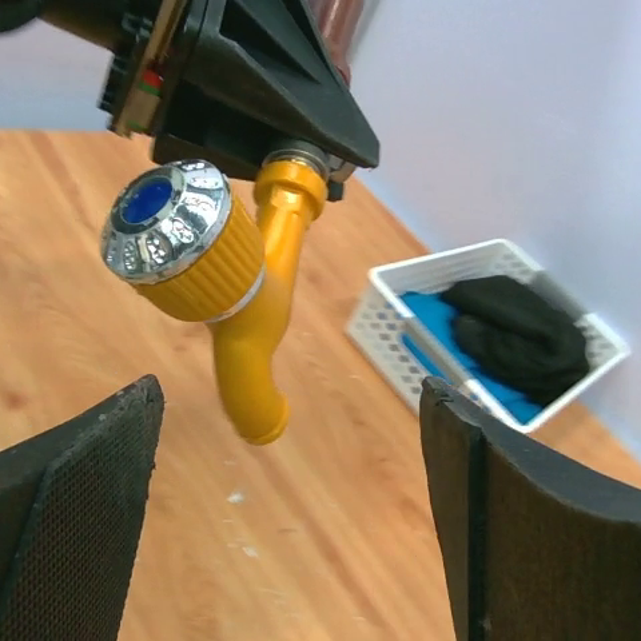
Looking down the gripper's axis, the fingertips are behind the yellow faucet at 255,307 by 0.03 metres.
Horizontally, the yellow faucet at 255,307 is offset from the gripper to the left.
